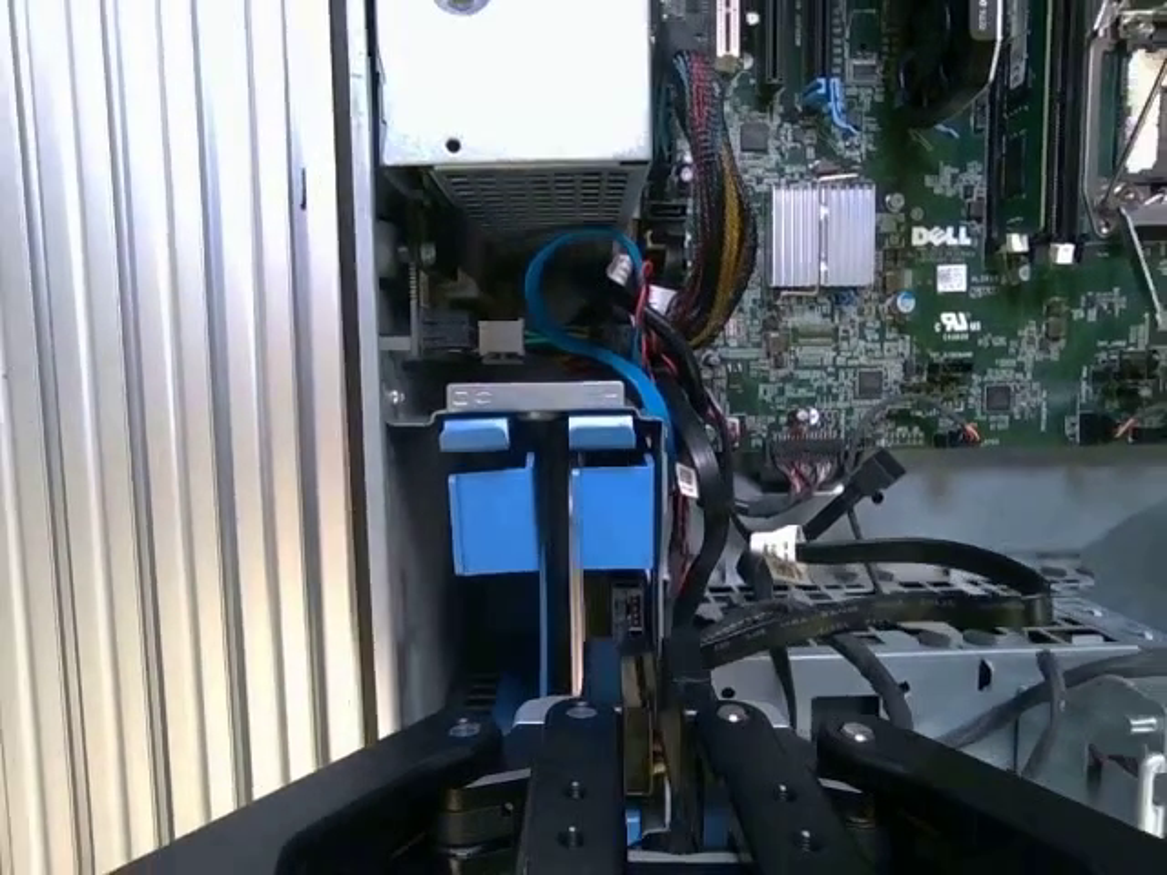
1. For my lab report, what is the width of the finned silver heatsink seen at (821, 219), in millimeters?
About 44 mm.
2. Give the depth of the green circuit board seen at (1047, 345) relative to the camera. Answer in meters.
About 0.314 m.
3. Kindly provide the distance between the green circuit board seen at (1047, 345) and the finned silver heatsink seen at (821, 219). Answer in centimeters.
About 11.6 cm.
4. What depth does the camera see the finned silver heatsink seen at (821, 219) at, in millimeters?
About 302 mm.
